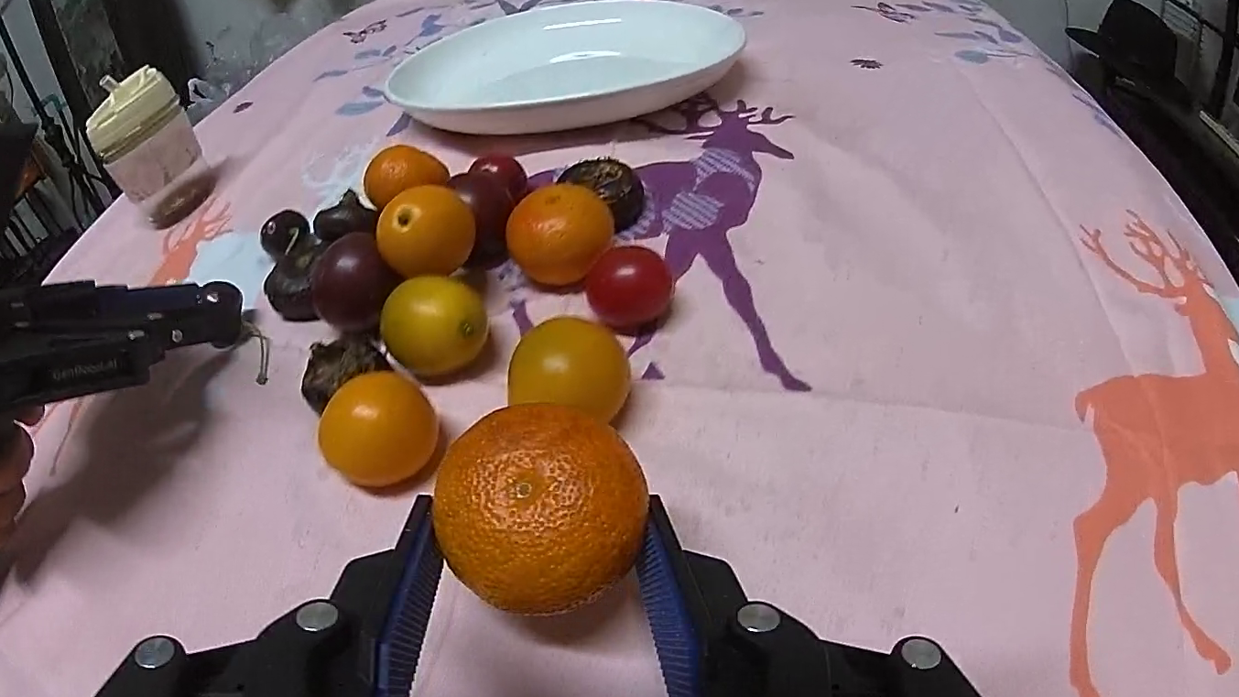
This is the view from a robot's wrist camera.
To crop away whatever lies beyond the yellow-green fruit at (432, 325), on the side opposite the jar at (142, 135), which edge of the image would you trim, right or left? Answer: Right.
Nudge the jar a little rightward in the picture: are the yellow-green fruit at (432, 325) and the jar then closer together or further apart? Answer: Closer together.
